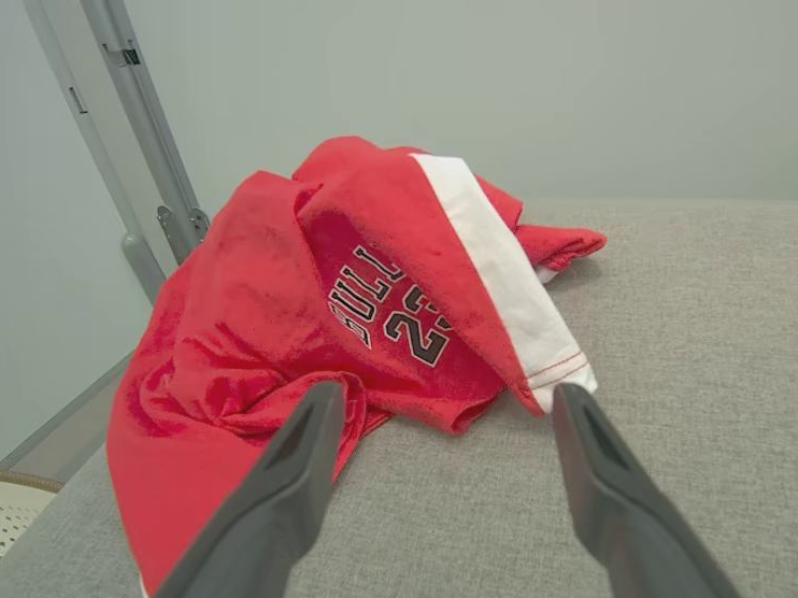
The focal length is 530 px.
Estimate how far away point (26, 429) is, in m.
0.677
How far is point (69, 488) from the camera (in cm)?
27.4
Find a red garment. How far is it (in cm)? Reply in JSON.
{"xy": [356, 281], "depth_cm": 24.5}
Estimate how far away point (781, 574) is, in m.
0.172
